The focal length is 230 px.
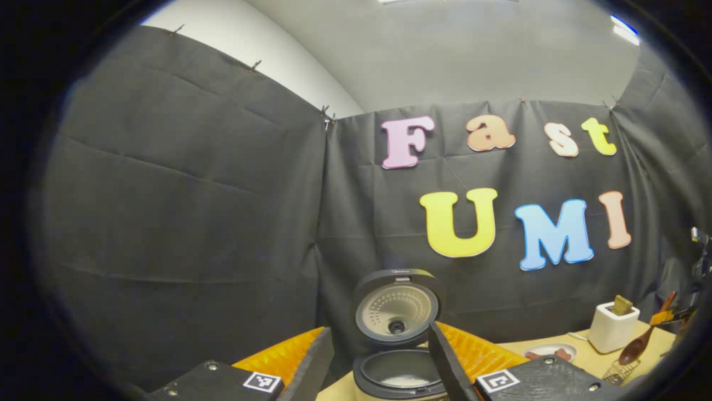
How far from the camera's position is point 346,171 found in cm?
130.1

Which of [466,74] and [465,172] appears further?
[466,74]

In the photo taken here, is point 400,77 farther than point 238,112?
Yes

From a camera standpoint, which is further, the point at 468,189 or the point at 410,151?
the point at 410,151

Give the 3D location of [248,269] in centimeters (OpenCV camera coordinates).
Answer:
(-44.7, 30.6, 82.0)

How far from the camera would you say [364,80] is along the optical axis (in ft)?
9.041

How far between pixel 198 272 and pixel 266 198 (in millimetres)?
485

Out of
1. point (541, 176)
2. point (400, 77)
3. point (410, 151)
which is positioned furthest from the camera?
point (400, 77)

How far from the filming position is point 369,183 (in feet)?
3.967

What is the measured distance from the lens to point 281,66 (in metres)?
1.854

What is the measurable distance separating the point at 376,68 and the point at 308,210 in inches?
97.05

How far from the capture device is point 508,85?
2067 millimetres

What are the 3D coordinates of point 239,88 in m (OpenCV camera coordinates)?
(-0.596, -0.636, 0.907)

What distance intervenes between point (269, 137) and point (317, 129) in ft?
1.434

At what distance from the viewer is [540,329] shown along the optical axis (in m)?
0.606

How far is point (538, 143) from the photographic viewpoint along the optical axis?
85.9cm

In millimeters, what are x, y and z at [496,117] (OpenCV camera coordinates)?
(766, -545, 1024)

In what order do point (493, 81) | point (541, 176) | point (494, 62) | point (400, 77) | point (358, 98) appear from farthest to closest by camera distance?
point (358, 98)
point (400, 77)
point (493, 81)
point (494, 62)
point (541, 176)

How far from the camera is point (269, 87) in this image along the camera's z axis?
1107 millimetres

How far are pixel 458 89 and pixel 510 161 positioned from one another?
2.213 metres

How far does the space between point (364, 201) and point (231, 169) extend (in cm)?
67.6

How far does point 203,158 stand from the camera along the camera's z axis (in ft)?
2.404

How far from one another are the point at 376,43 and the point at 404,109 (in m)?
1.681
